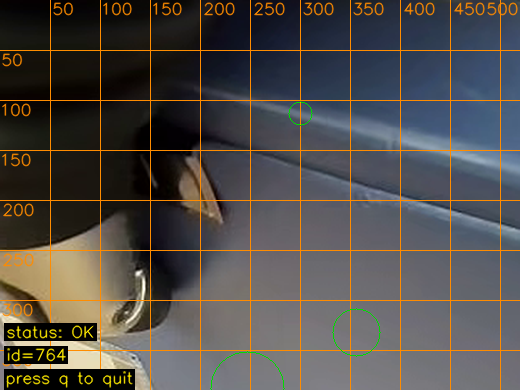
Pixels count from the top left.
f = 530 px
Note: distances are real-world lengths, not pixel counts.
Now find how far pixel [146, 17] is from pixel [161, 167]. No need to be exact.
Around 2 cm

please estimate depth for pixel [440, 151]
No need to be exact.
Around 7 cm

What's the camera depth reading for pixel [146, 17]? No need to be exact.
Around 6 cm

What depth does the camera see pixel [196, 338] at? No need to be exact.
Around 11 cm

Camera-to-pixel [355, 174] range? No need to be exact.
Around 7 cm

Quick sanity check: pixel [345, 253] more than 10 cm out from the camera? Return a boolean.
False

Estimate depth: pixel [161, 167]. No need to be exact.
Around 8 cm

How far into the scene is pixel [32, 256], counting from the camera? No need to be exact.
Around 8 cm

